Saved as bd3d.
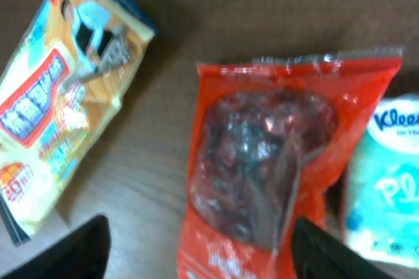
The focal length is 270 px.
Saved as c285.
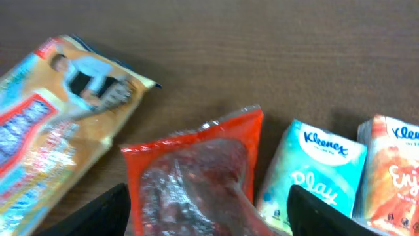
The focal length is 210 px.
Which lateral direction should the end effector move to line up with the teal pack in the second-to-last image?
Right.
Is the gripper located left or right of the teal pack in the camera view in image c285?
Left.
